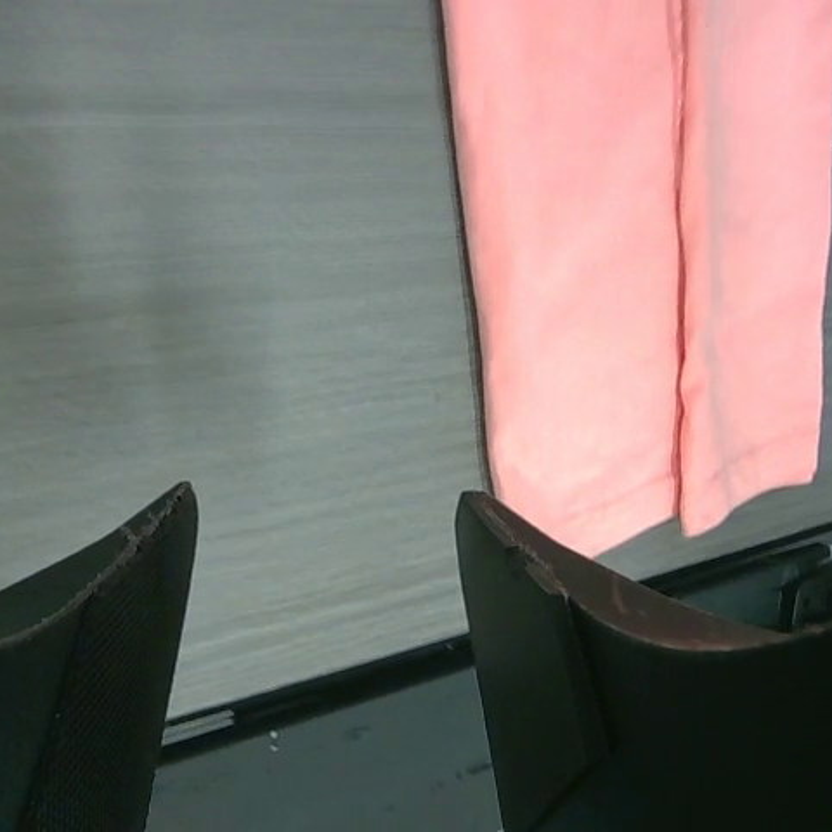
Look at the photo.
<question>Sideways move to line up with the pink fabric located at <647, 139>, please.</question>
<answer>Right by 5.5 inches</answer>
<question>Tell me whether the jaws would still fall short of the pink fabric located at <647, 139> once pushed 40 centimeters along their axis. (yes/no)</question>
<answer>No</answer>
